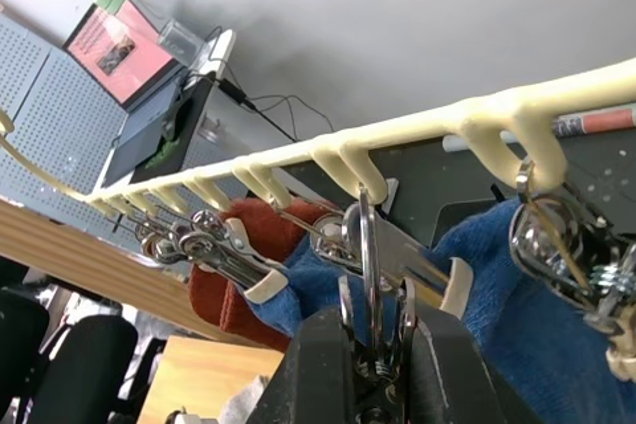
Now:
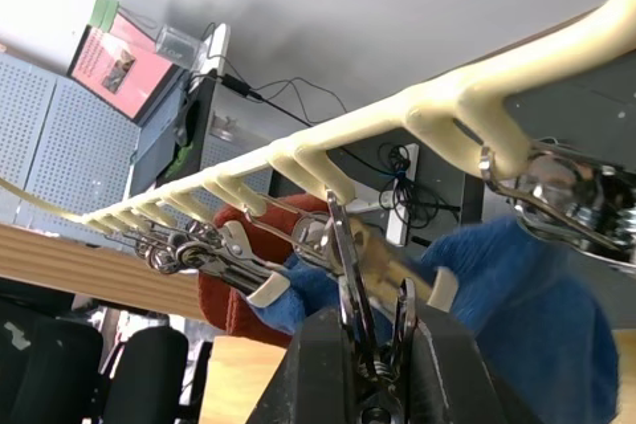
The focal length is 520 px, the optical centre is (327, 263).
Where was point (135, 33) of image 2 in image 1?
[141, 21]
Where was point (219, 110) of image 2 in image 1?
[210, 112]
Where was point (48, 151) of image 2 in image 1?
[28, 119]
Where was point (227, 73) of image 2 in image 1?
[225, 78]
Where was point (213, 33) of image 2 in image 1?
[219, 37]
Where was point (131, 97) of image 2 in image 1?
[124, 82]
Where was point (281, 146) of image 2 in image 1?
moved
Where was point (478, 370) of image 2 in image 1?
on the gripper
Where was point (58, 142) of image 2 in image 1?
[41, 112]
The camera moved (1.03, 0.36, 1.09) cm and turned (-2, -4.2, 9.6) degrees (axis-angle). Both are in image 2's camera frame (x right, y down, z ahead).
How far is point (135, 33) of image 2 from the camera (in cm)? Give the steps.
In image 1: (141, 21)
Lens distortion: small
Corrected for the turn = (141, 21) rotated by (2, 4.2, -9.6) degrees = (142, 36)
Shift in x = 142 - 135 = 7 px, too small to triangulate
Estimated depth ≈ 118.3 cm
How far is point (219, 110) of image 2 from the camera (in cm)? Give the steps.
In image 1: (210, 112)
Lens distortion: small
Corrected for the turn = (210, 112) rotated by (2, 4.2, -9.6) degrees = (224, 113)
Shift in x = 224 - 219 = 5 px, too small to triangulate
Estimated depth ≈ 123.1 cm
